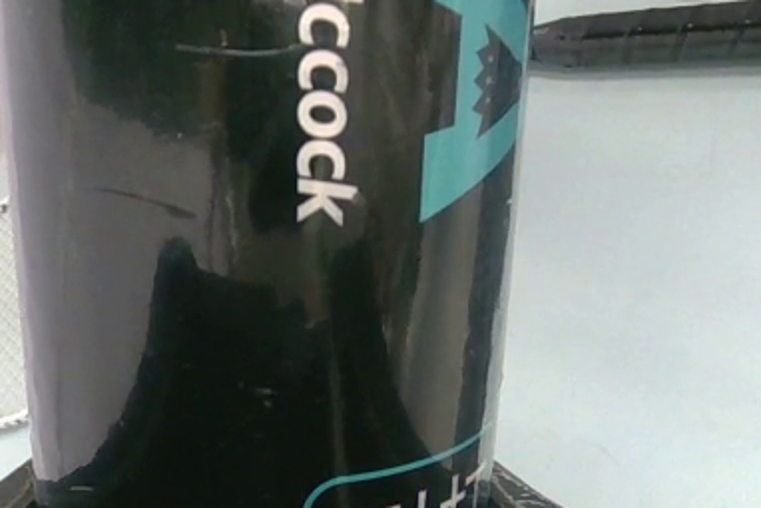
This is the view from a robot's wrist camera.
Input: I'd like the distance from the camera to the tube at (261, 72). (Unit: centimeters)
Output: 7.1 cm.
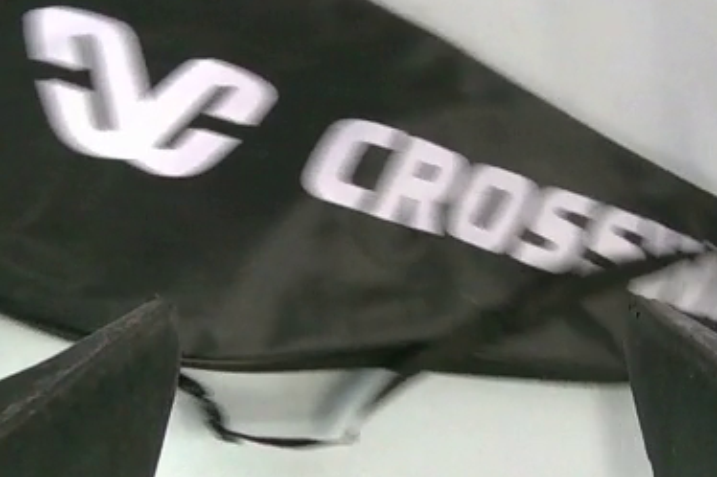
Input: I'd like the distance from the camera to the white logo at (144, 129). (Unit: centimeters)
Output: 36.2 cm.
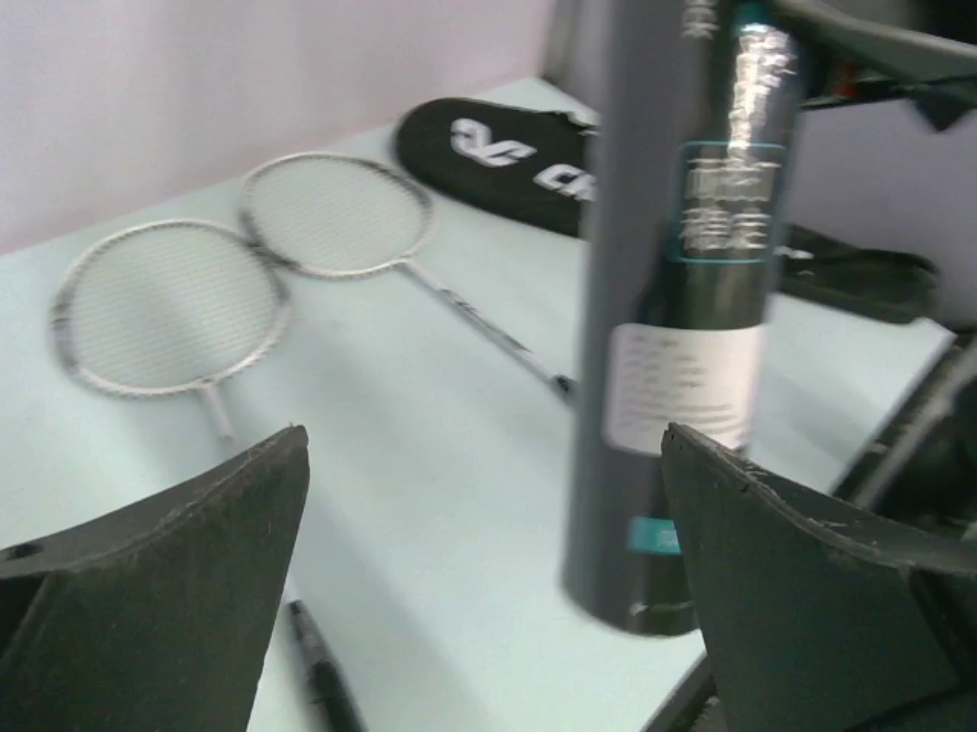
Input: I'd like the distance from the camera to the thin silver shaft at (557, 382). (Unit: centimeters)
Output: 56.6 cm.
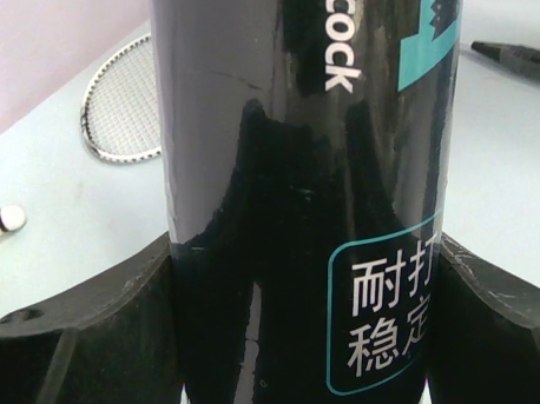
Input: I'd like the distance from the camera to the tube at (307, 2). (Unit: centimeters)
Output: 7.1 cm.
